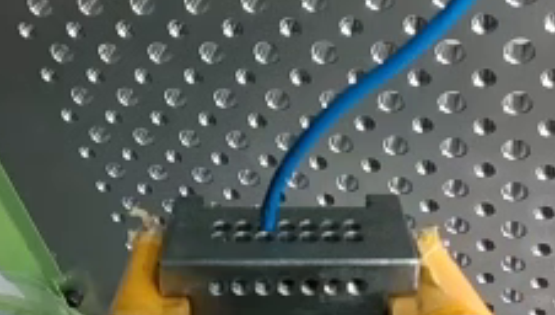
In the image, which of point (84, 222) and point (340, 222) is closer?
point (340, 222)

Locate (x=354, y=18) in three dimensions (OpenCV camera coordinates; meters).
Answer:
(0.025, -0.044, 0.235)

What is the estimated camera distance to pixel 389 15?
229 millimetres

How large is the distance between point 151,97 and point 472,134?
11.9 cm

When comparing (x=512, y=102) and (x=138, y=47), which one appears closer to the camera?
(x=512, y=102)

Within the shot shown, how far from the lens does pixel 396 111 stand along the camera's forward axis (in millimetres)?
255

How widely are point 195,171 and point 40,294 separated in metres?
0.164

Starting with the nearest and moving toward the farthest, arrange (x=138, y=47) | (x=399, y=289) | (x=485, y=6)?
(x=399, y=289), (x=485, y=6), (x=138, y=47)

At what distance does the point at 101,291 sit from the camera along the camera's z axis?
39.1cm

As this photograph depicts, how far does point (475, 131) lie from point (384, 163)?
1.44 inches

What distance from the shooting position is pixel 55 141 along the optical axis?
314 millimetres

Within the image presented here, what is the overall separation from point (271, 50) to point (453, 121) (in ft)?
0.218

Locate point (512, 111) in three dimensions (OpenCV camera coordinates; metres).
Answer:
(0.077, -0.015, 0.243)

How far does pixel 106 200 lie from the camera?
334 millimetres

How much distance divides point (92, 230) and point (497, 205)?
7.41 inches

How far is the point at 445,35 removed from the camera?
0.229 metres

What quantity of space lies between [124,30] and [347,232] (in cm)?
15.2

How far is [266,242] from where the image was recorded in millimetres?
140

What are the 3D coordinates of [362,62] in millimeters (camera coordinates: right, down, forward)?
(28, -31, 244)

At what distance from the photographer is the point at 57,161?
32.3cm

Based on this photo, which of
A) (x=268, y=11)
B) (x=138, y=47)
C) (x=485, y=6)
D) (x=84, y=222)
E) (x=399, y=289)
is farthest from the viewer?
(x=84, y=222)

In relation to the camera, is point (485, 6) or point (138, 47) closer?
point (485, 6)

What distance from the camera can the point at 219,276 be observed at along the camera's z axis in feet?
0.451
